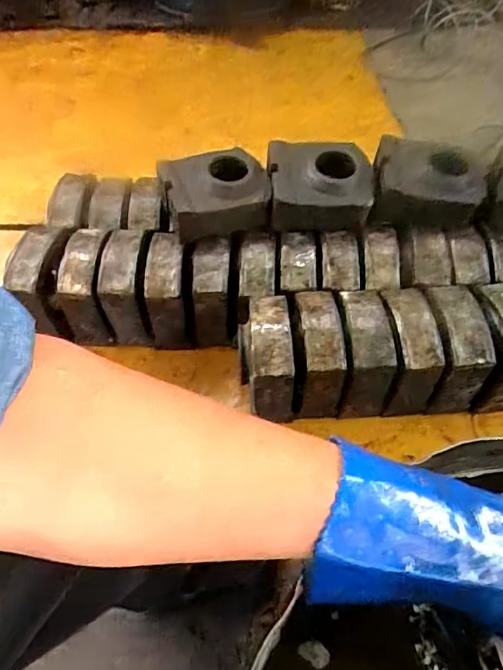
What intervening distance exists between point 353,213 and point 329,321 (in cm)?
22.7

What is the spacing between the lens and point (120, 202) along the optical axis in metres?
1.02

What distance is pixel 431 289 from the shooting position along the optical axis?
2.855ft

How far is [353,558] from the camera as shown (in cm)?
26.9

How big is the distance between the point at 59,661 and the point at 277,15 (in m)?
2.21

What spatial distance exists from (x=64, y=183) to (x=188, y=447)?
3.012 feet

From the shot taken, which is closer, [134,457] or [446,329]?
[134,457]

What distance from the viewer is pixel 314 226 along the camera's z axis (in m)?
0.95

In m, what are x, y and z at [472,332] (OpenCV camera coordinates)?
(0.342, -0.004, 0.800)

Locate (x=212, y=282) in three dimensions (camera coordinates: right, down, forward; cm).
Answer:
(-6.7, -8.9, 88.6)

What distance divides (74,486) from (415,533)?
0.564 ft

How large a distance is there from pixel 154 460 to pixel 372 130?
4.613ft

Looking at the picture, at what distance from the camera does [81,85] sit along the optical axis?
162.0cm

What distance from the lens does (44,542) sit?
22.6 cm

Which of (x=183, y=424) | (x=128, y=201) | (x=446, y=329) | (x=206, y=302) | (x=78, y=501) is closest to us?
(x=78, y=501)

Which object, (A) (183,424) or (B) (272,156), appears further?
(B) (272,156)

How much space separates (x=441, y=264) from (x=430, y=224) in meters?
0.09

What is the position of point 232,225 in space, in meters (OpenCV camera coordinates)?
(-0.034, -0.198, 0.936)

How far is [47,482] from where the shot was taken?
0.21 m

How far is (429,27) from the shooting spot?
167.5 centimetres

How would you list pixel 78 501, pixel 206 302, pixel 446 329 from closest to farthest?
pixel 78 501 → pixel 446 329 → pixel 206 302

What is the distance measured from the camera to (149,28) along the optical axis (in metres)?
1.87

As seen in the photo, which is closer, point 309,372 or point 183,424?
point 183,424
